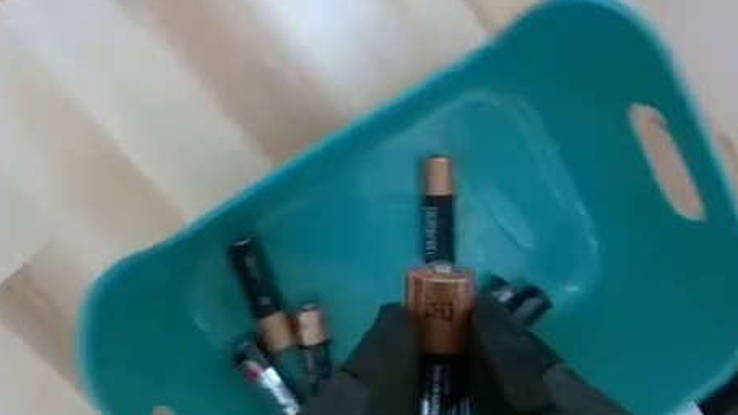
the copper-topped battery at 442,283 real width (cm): 1.1
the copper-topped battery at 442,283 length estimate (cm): 1.7
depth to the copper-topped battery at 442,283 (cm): 9.4
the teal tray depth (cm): 21.8
